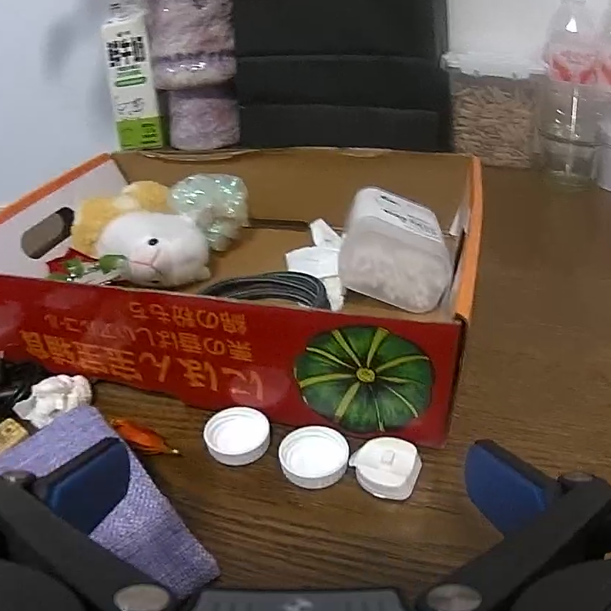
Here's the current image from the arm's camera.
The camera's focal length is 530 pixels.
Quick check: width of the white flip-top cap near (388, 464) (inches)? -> Something like 1.1 inches.
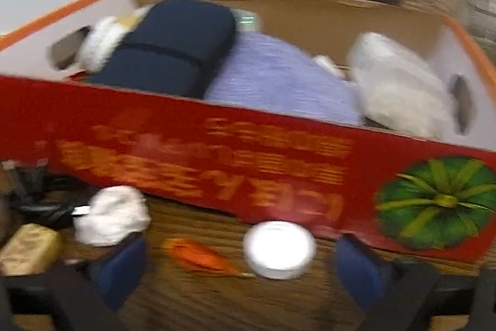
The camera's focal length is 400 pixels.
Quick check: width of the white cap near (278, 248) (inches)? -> Something like 1.3 inches.
